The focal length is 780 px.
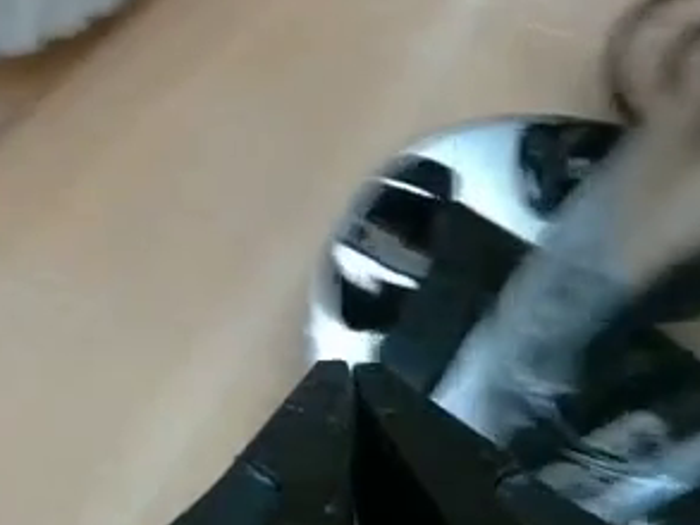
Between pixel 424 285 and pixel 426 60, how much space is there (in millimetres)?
64

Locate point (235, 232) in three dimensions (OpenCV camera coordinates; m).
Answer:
(-0.022, -0.006, 0.142)

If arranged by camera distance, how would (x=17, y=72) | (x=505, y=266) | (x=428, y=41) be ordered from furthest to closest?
(x=428, y=41) → (x=17, y=72) → (x=505, y=266)

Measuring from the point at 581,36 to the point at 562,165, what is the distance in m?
0.050

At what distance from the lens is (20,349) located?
0.402ft

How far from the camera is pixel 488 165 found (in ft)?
0.496

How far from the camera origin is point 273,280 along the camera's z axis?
0.137 meters

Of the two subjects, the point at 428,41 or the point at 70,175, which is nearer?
the point at 70,175

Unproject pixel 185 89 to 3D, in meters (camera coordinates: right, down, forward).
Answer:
(-0.035, -0.037, 0.161)

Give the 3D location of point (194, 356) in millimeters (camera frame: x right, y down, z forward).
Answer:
(-26, 16, 127)

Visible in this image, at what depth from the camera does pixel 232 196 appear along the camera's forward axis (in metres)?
0.146

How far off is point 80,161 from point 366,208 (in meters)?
0.057

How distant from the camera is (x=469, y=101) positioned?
16.9 cm

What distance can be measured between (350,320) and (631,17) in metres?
0.114

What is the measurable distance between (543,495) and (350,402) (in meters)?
0.027

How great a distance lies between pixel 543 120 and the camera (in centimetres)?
16.0

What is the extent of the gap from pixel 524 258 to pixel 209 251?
0.055 m

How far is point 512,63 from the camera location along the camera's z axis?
0.179 m

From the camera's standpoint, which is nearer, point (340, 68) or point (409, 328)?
point (409, 328)

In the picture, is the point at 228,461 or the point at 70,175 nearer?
the point at 228,461

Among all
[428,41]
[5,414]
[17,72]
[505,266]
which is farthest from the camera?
[428,41]

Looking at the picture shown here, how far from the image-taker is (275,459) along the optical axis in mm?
74

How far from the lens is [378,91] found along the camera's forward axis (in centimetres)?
16.8
